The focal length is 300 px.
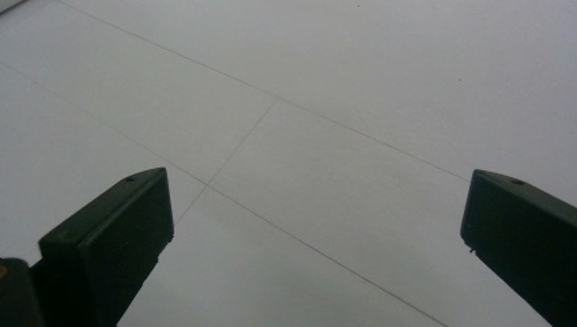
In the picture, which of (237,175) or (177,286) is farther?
(237,175)

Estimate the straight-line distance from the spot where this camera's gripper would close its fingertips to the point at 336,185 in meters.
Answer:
0.095

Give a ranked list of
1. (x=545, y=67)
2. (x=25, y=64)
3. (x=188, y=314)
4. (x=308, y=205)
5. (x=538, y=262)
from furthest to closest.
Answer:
1. (x=25, y=64)
2. (x=545, y=67)
3. (x=308, y=205)
4. (x=188, y=314)
5. (x=538, y=262)

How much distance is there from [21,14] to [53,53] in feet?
0.293

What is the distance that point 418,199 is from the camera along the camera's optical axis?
19.6 centimetres

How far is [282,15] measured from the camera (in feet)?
0.980

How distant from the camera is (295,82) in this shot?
253 mm

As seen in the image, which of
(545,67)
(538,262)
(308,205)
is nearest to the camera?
(538,262)

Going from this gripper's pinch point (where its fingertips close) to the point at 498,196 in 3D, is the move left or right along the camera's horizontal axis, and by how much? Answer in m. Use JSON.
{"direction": "right", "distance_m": 0.047}

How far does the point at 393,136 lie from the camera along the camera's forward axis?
0.725 feet

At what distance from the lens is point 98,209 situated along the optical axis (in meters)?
0.066

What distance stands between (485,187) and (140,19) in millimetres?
347

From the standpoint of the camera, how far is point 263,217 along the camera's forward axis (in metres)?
0.196

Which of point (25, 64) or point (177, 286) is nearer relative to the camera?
point (177, 286)

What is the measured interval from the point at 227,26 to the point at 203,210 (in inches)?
7.61

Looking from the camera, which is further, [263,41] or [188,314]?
[263,41]

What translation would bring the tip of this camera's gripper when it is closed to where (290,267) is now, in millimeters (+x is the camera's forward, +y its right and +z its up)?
(68, -7, -57)

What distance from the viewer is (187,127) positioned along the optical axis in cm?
23.6

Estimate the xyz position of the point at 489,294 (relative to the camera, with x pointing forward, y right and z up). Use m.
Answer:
(0.167, 0.114, -0.075)

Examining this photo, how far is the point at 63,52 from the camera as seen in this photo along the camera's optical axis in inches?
11.37

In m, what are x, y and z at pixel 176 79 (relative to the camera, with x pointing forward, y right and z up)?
(0.262, -0.099, 0.074)

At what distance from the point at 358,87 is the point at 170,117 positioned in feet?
0.514

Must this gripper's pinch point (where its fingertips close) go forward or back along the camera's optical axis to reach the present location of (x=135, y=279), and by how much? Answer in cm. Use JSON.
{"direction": "back", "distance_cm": 4.1}

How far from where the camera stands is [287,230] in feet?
0.627

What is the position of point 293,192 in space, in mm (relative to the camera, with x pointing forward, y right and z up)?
(204, 4, -20)

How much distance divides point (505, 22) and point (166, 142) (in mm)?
325
